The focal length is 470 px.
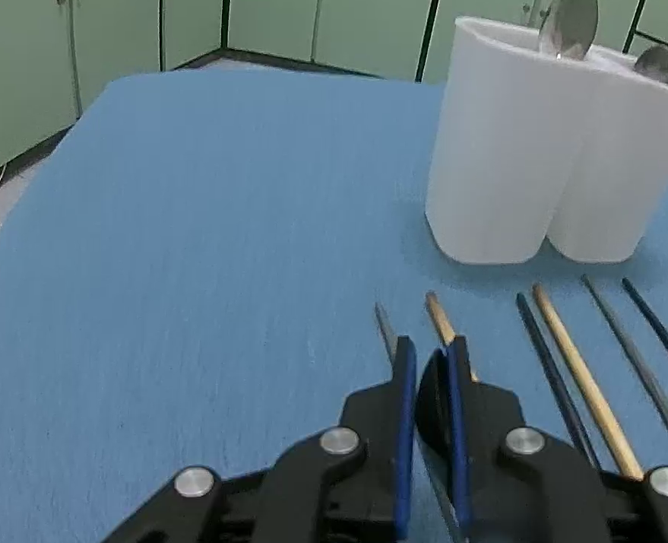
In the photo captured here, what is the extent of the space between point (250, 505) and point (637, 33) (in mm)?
1841

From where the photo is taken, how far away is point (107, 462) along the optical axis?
0.153 m

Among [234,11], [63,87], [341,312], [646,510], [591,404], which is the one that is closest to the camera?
[646,510]

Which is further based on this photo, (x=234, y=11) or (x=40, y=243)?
(x=234, y=11)

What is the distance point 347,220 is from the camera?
27.3cm

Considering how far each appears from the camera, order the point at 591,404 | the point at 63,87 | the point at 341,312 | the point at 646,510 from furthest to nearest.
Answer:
the point at 63,87 → the point at 341,312 → the point at 591,404 → the point at 646,510

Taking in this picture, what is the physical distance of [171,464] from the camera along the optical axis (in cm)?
15.7

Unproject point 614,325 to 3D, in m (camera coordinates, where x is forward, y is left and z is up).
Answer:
(0.217, -0.148, -0.032)

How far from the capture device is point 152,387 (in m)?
0.180

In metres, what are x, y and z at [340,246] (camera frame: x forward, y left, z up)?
(0.255, -0.003, 0.014)

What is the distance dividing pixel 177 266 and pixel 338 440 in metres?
0.179

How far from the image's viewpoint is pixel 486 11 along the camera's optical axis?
1467 millimetres

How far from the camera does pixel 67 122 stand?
1314mm

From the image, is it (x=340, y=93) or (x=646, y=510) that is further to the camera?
(x=340, y=93)

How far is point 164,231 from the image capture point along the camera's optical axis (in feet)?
0.830

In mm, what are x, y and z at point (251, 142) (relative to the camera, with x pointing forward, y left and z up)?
(334, 63, 93)

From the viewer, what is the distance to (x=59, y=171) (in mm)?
290

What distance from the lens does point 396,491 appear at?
0.219 feet

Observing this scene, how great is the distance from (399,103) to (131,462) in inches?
14.78

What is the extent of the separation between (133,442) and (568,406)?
17.9cm

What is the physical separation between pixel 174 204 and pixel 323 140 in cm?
13.0

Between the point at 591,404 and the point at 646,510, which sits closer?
the point at 646,510

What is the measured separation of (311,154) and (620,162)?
8.16 inches
